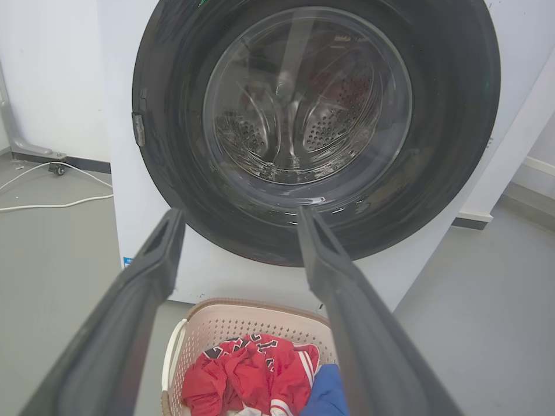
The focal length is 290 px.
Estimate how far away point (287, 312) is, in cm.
55.1
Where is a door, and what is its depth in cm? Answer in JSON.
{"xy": [457, 114], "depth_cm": 36.8}
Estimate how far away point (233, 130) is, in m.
0.484
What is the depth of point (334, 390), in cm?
41.5
